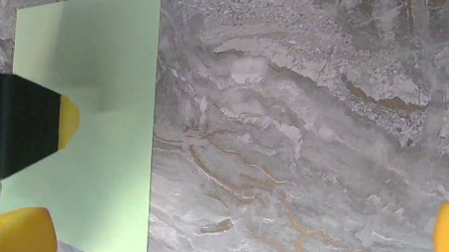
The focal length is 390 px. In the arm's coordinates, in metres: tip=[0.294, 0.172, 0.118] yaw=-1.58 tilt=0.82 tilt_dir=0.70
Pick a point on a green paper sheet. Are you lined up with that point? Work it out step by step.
Green paper sheet: pixel (86, 48)
Spot straight below the gripper: (373, 179)
Offset right in the picture ≈ -0.215 m
Offset up in the picture ≈ 0.092 m
Picture right, in the arm's axes = (cos(yaw), sin(yaw)) = (cos(-1.58), sin(-1.58)) = (-0.009, -1.000)
Picture up, in the arm's axes = (-sin(yaw), cos(yaw)) = (1.000, -0.009)
Move = offset right * picture right + offset up * picture up = -0.215 * (-0.009, -1.000) + 0.092 * (1.000, -0.009) = (0.094, 0.214) m
New position = tip + move = (0.294, 0.172) + (0.094, 0.214) = (0.388, 0.386) m
Length of the move = sqrt(0.094^2 + 0.214^2) = 0.234 m
Lined up (within 0.02 m)? 0.234 >= 0.02, so no
